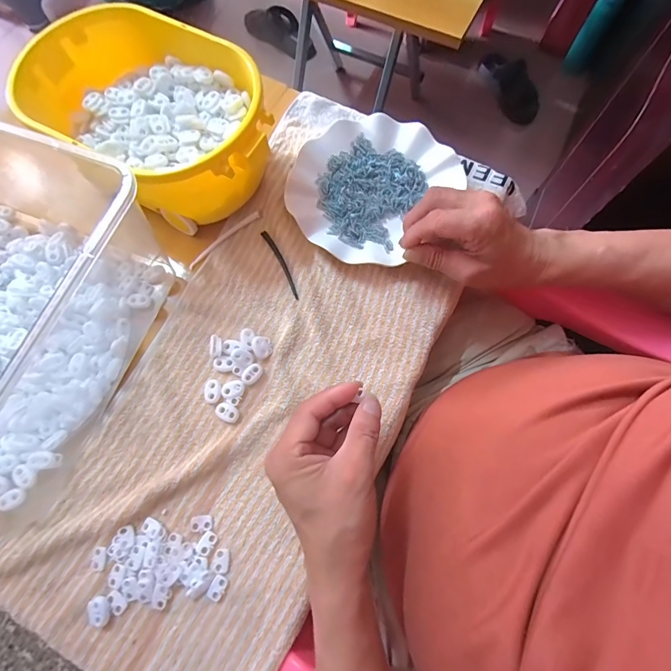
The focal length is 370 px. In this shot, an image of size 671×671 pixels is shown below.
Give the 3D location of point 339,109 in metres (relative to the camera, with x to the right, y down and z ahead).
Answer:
(0.005, -0.278, 0.453)

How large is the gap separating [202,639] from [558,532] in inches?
11.23

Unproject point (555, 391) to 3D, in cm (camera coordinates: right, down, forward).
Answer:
(16.4, 4.2, 27.5)

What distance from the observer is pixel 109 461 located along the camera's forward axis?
34.0 centimetres

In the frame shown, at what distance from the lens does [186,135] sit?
14.64 inches

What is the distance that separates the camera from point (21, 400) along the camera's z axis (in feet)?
1.11

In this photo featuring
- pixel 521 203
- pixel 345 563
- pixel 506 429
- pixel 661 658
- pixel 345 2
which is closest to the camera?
pixel 661 658

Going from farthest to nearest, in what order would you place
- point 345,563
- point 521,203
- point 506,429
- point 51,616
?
point 521,203 → point 51,616 → point 506,429 → point 345,563

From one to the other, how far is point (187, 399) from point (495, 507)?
0.906 feet

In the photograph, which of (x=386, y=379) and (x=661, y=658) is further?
(x=386, y=379)

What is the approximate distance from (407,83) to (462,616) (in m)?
1.22

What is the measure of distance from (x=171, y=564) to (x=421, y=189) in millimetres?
434

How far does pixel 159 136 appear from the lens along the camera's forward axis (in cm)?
37.2

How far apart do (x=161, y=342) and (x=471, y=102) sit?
1144 mm

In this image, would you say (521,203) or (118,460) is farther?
(521,203)

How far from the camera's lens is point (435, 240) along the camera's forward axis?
342 mm

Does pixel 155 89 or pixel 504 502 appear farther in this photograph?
pixel 155 89

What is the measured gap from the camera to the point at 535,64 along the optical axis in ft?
3.91

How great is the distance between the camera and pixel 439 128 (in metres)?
1.14

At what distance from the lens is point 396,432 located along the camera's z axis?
0.35 m

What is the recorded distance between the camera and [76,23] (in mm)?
358

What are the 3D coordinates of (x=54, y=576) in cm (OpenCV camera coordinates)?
(-24.0, 20.6, 31.5)

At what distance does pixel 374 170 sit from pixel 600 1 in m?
1.16
